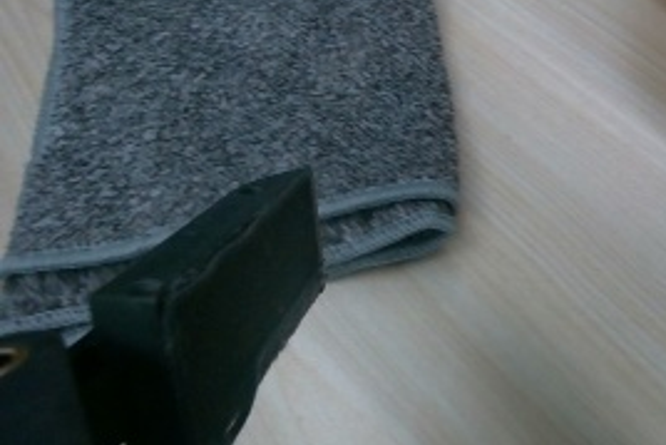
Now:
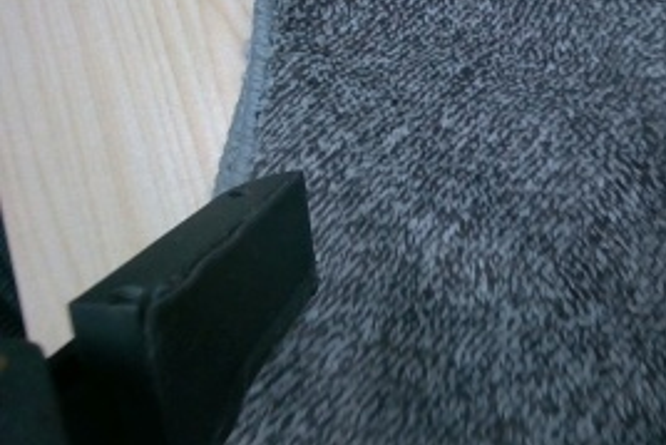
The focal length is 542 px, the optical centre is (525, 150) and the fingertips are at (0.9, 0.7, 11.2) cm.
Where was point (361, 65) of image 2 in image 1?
[137, 8]
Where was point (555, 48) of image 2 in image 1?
out of view
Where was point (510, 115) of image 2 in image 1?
[240, 17]
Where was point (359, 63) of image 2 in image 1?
[135, 7]
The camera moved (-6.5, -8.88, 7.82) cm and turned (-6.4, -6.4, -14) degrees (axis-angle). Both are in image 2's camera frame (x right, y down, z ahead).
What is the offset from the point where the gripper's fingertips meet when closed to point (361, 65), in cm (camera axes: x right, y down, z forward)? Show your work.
In image 1: (137, 8)
Lens distortion: small
Corrected for the turn = (137, 8) rotated by (6.4, 6.4, 14) degrees = (258, -128)
Disparity in y = -128 - 65 = -193 px
Pixels from centre = -128 - 150 = -278 px
Depth = (focal length * move down - pixels from centre * move ahead) / disparity = (542 * (-8.88) - (-278) * 7.82) / (-193) = (-4812.96 - (-2173.96)) / (-193) = -2639 / (-193) = 13.7 cm
Right of the camera = (x - centre x) * depth / focal length = (361 - 525) * 13.7 / 542 = -4.1 cm
Down from the camera = (y - centre y) * depth / focal length = (65 - 150) * 13.7 / 542 = -2.1 cm
From the fingertips = (right, down, depth) - fingertips = (-4.1, -2.1, 13.7) - (0.9, 0.7, 11.2) = (-5.0, -2.8, 2.5) cm
Between the fingers? no
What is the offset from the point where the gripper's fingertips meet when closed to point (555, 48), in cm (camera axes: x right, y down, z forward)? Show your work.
In image 1: out of view, so can't triangulate
Estimated depth ~ 13.9 cm
Right of the camera = (x - centre x) * depth / focal length = (555 - 525) * 13.9 / 542 = 0.8 cm
Down from the camera = (y - centre y) * depth / focal length = (48 - 150) * 13.9 / 542 = -2.6 cm
From the fingertips = (right, down, depth) - fingertips = (0.8, -2.6, 13.9) - (0.9, 0.7, 11.2) = (-0.1, -3.3, 2.7) cm
Between the fingers? no
